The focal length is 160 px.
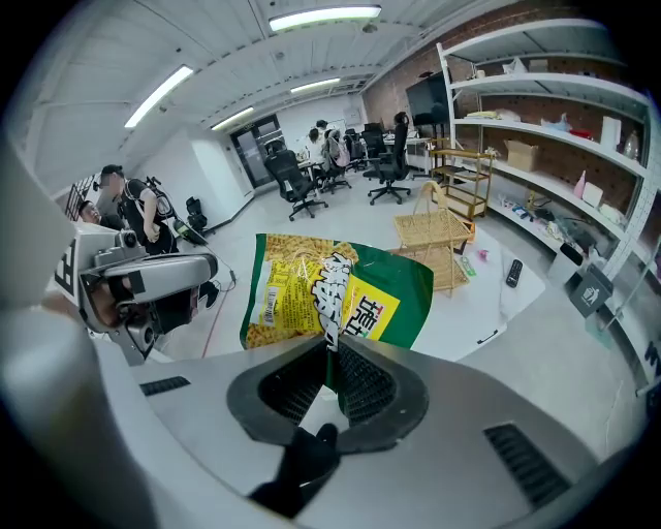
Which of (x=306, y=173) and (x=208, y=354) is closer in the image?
(x=208, y=354)

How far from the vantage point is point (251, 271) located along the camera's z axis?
1.666 m

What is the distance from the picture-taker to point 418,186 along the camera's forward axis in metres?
2.306

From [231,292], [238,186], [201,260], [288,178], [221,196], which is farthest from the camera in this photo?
[238,186]

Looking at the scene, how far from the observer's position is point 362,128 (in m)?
4.565

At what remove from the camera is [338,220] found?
79.83 inches

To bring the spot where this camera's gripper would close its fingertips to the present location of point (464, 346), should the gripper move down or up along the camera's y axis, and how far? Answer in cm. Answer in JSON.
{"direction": "down", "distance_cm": 18.7}

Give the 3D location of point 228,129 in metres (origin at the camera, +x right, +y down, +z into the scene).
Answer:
(-3.362, -4.182, 3.601)

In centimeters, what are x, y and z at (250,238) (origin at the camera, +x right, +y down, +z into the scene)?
(-137.5, -35.4, 241.2)

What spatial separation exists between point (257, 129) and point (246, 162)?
1.243 meters

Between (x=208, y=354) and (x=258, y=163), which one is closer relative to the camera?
(x=208, y=354)

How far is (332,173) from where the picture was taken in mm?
2782

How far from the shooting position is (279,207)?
3278 mm

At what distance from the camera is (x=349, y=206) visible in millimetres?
2293

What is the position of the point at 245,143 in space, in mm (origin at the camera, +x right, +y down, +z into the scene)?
(-3087, -4089, 4319)

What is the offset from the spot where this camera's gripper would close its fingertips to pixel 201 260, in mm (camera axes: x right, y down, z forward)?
(-108, -52, 7)

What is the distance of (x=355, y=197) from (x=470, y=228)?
2.151 metres

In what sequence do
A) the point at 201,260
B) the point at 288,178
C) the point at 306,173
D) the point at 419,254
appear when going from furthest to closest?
the point at 306,173
the point at 288,178
the point at 419,254
the point at 201,260

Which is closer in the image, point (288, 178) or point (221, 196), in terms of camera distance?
point (288, 178)

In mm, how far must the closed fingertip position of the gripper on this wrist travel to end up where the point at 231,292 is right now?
1741

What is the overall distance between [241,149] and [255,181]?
1.292 m

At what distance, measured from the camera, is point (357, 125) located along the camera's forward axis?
14.735 ft

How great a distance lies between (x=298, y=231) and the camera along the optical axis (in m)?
2.080

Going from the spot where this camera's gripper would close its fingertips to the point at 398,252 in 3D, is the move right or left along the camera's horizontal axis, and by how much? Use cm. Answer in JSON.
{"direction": "right", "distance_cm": 26.8}

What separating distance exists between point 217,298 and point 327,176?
2.726 metres

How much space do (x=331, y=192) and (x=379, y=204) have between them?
134.4 cm

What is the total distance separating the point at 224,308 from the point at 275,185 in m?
5.123
